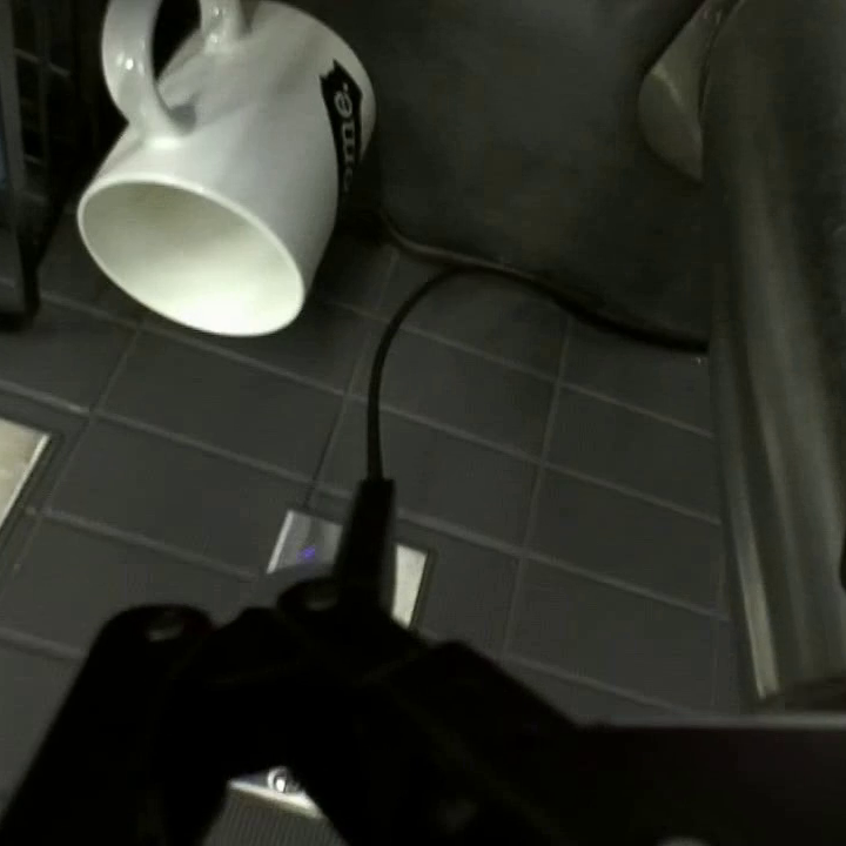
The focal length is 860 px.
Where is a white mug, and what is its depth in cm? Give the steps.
Pixel: (216, 189)
Edges: (113, 148), (349, 182)
Span in the image = sqrt((349 - 113)^2 + (182 - 148)^2) = 238 px
Physical span: about 8.5 cm
Depth = focal length * physical span / span in the image = 860 * 8.5 / 238 = 30.7 cm
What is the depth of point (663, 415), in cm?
44.5
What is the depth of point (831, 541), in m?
0.16
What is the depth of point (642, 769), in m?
0.08
